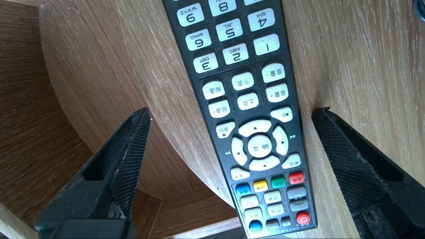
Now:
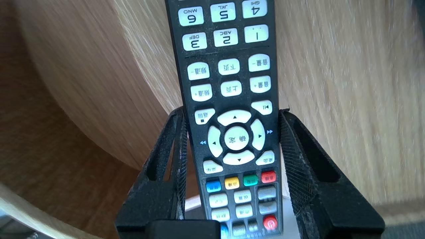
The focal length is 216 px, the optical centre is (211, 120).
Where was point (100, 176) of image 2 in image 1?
hidden
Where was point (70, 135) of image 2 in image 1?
[78, 154]
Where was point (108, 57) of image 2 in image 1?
[121, 79]
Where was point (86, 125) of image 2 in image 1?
[94, 144]
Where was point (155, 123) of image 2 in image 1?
[162, 146]
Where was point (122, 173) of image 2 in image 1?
hidden
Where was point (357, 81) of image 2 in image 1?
[377, 123]
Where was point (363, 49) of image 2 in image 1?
[383, 91]
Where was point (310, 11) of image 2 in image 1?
[326, 50]
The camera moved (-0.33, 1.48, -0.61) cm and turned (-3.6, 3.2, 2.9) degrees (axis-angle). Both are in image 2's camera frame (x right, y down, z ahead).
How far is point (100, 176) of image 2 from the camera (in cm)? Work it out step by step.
Match in image 1: hidden, so can't triangulate
Estimated depth ≈ 24.8 cm
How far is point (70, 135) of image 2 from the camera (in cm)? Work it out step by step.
Match in image 1: (78, 154)
Lens distortion: small
Without the rotation = (78, 154) rotated by (3.6, -3.2, -2.9) degrees = (64, 148)
Disparity in y = 148 - 135 = 13 px
Pixels from centre = 148 - 120 = 28 px
Depth = (focal length · move down - pixels from centre · move ahead) / disparity = (216 · 1.48 - 28 · (-0.61)) / 13 = (319.68 - (-17.08)) / 13 = 336.76 / 13 = 25.9 cm
